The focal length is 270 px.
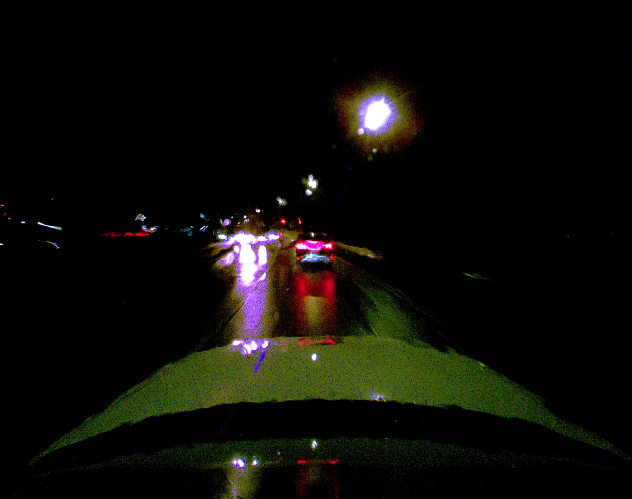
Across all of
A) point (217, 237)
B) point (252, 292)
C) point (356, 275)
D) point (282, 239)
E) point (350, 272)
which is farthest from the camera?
point (217, 237)

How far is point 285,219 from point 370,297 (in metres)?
24.6

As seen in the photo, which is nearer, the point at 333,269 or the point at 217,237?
the point at 333,269

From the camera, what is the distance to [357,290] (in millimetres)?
7391

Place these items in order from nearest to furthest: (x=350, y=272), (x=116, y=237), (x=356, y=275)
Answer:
(x=356, y=275), (x=350, y=272), (x=116, y=237)

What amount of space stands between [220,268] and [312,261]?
182 inches

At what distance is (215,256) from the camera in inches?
712

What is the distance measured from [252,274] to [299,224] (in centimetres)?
2048

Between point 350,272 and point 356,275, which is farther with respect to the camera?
point 350,272

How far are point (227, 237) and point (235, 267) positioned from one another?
2096 cm

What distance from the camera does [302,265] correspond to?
11.6 meters

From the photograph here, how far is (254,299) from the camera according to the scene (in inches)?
264

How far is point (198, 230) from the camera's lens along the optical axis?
35.2m

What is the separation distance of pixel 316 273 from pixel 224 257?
34.9 feet

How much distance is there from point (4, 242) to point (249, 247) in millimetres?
23258

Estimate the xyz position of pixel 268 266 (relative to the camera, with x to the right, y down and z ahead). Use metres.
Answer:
(-2.29, 0.80, 13.30)

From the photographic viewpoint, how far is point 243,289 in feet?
25.4

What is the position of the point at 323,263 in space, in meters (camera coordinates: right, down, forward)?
(0.33, 0.59, 11.58)

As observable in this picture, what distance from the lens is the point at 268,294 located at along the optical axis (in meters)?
7.25

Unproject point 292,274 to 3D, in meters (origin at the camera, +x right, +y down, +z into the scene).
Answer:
(-0.89, 0.91, 10.24)

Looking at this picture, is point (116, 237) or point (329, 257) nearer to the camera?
point (329, 257)

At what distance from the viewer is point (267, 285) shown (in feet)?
27.9

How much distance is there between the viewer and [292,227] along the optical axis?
30.4 meters
